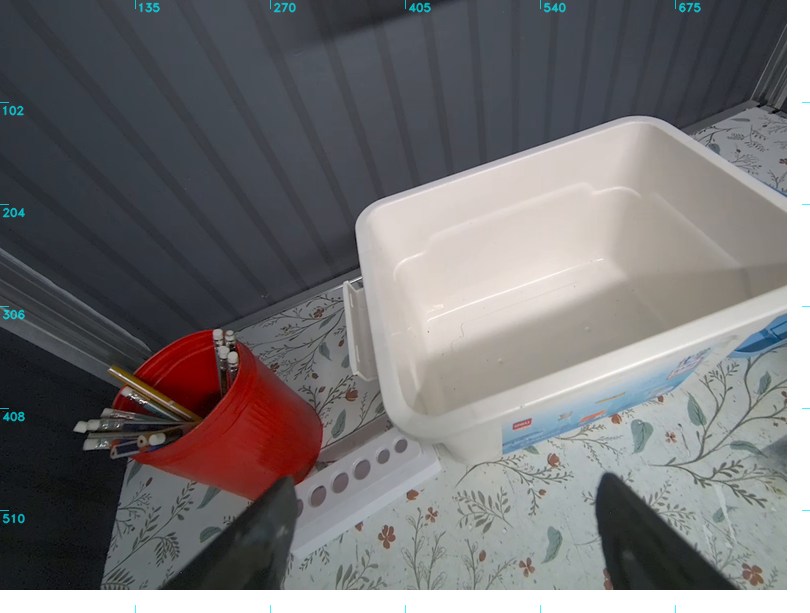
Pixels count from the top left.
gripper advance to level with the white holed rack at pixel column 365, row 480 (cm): 15
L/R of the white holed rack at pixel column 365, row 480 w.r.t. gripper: left
